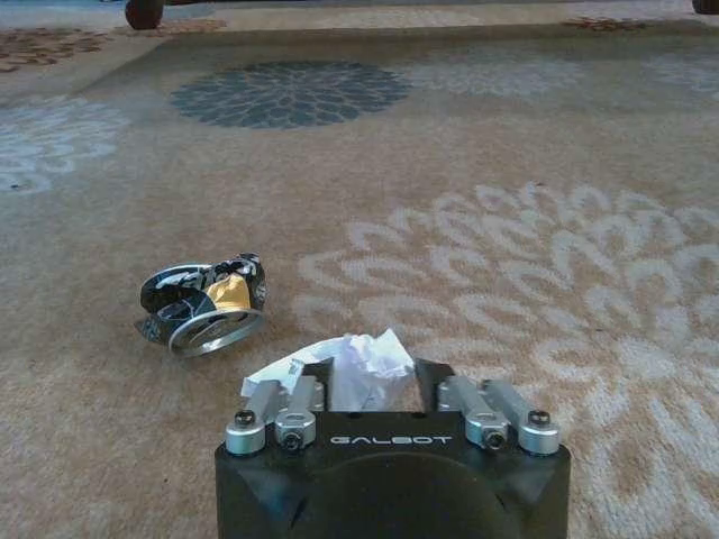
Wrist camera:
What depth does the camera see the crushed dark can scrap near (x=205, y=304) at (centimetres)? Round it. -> 22 centimetres
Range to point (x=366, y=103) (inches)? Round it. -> 25 inches
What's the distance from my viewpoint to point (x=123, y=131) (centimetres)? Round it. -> 57 centimetres
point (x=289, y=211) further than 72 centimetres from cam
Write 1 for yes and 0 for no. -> 0
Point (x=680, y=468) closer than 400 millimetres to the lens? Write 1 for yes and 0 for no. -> 1
